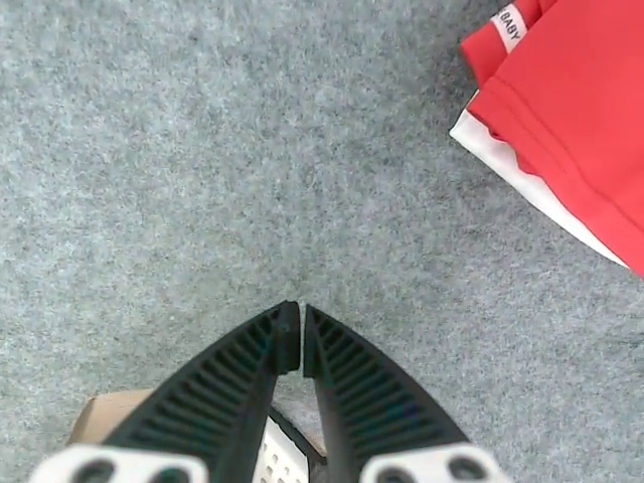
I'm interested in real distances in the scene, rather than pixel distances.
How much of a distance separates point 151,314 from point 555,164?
0.211m

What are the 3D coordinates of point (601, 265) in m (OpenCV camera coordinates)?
(0.147, 0.013, 0.248)

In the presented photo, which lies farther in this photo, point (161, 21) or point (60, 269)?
point (60, 269)

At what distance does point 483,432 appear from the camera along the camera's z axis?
27.5 centimetres

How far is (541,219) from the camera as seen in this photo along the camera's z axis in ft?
0.787

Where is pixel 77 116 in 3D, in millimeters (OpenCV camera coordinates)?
(-119, -59, 214)

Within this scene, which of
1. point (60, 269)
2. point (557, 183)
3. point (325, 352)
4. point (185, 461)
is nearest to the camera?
point (185, 461)

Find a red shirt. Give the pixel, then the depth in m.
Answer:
(573,111), 0.191 m

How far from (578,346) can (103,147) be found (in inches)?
10.85

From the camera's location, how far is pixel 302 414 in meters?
0.263

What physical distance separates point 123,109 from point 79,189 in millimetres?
46

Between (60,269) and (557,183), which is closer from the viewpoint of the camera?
(557,183)

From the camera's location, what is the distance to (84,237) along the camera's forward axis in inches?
9.07

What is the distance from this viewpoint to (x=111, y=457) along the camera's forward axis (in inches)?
2.82

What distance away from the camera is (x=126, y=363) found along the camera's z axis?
0.252 metres

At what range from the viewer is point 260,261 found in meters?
0.238

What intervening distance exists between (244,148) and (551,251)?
0.559ft

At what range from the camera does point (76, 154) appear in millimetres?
219
